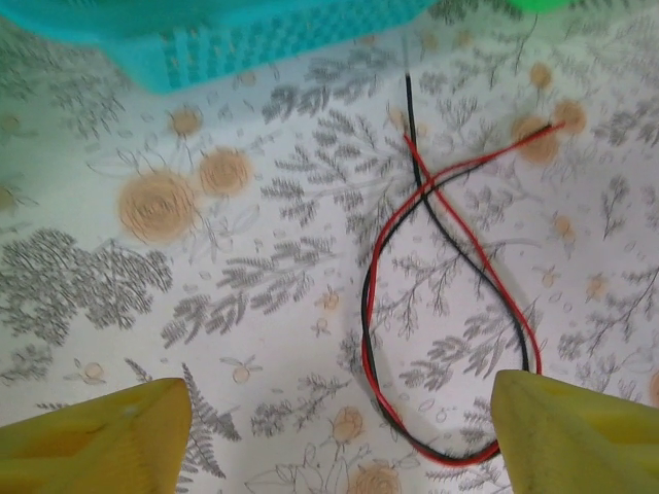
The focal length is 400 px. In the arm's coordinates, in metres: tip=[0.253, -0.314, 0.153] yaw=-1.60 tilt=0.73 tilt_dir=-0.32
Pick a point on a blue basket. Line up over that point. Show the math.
Blue basket: at (172, 45)
Going straight down, the gripper lands at: (278, 366)
Gap right in the image ≈ -0.056 m
Gap up in the image ≈ 0.135 m
Image right, in the arm's axes = (cos(yaw), sin(yaw)) = (cos(-1.60), sin(-1.60)) = (-0.029, -1.000)
Image up, in the arm's axes = (-sin(yaw), cos(yaw)) = (1.000, -0.029)
Move = gap right · image right + gap up · image up = -0.056 · (-0.029, -1.000) + 0.135 · (1.000, -0.029) = (0.137, 0.052) m
Goal = tip + move = (0.253, -0.314) + (0.137, 0.052) = (0.390, -0.262) m
Length of the move = √(0.137² + 0.052²) = 0.147 m
Lined up before the move (within 0.02 m)? 0.147 ≥ 0.02, so no
